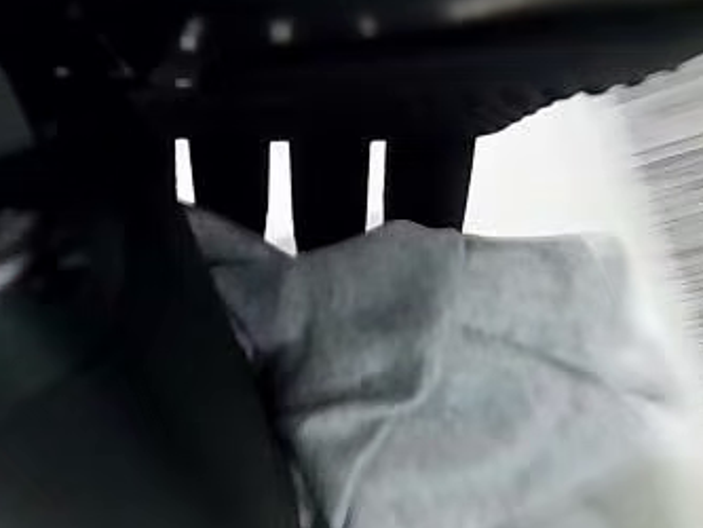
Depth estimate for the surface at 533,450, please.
0.099 m or so.

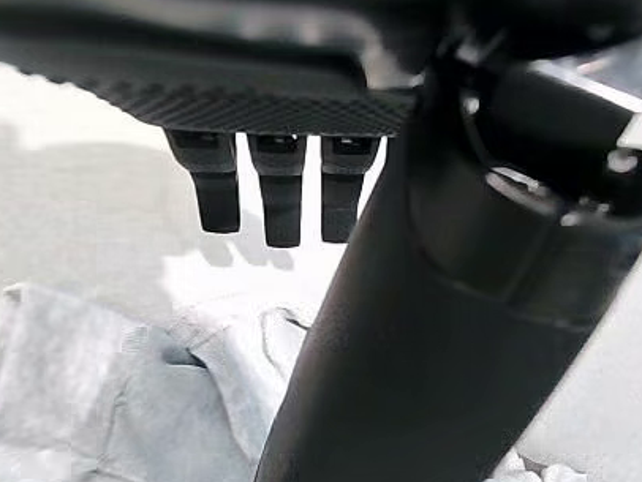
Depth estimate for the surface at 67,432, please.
0.161 m or so.

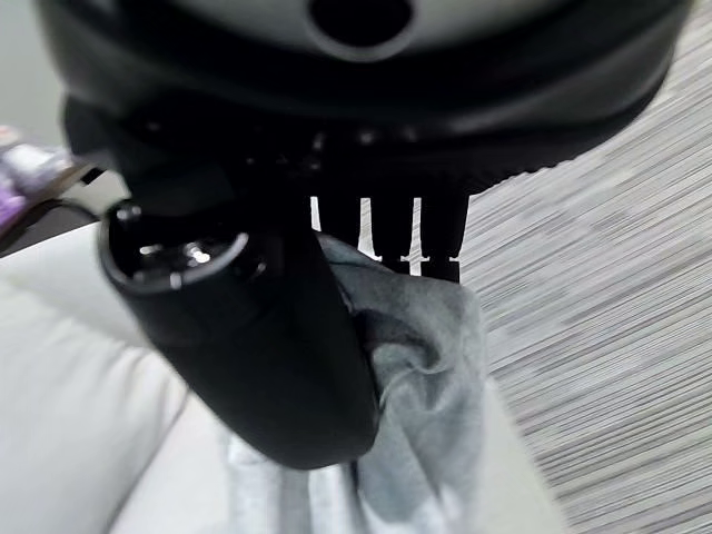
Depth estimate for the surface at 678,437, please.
0.489 m or so.

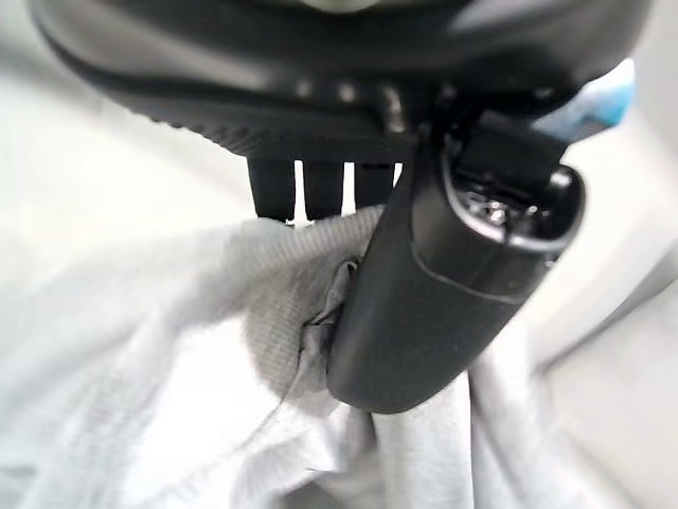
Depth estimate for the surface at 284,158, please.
0.076 m or so.

